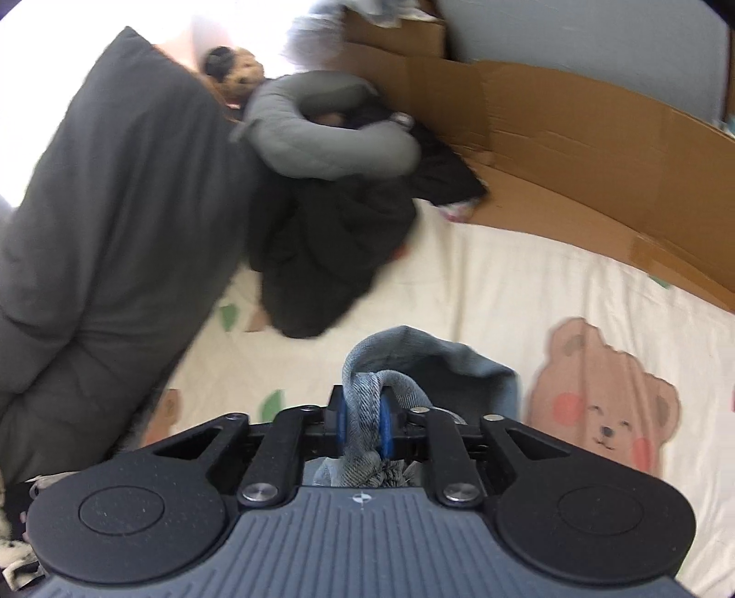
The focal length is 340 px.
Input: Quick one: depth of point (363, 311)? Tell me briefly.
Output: Point (363, 311) appears at a camera distance of 447mm.
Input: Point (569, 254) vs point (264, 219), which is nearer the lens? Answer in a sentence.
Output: Between point (569, 254) and point (264, 219), the one that comes first in depth is point (569, 254).
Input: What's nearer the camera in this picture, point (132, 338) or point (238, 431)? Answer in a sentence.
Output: Between point (132, 338) and point (238, 431), the lens is nearest to point (238, 431).
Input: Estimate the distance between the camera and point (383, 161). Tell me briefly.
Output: The photo places point (383, 161) at a depth of 451mm.
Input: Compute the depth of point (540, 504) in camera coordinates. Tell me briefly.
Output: Point (540, 504) has a depth from the camera of 49mm.
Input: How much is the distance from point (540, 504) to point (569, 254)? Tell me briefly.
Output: Point (540, 504) and point (569, 254) sit about 441mm from each other.
